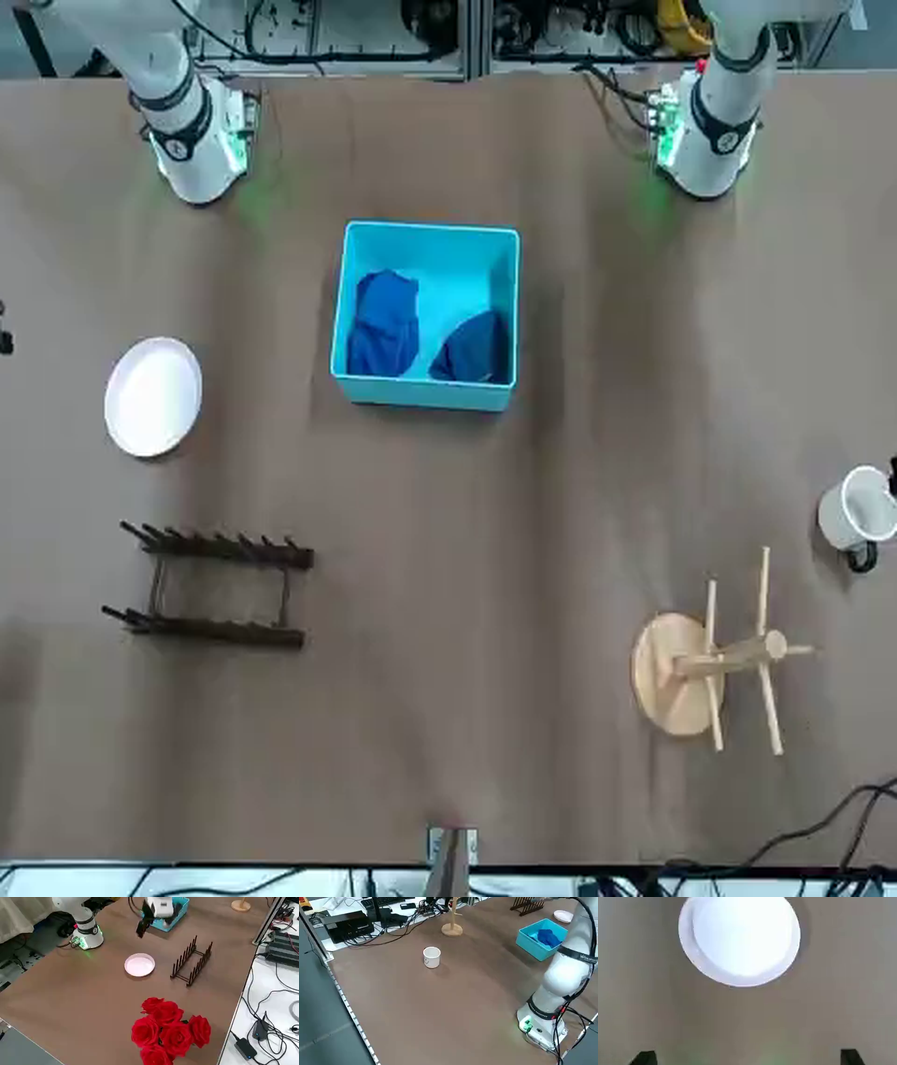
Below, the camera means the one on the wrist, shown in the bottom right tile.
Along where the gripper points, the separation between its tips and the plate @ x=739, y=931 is 33.7 centimeters.
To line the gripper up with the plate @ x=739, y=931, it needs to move 3.8 centimeters to the left.
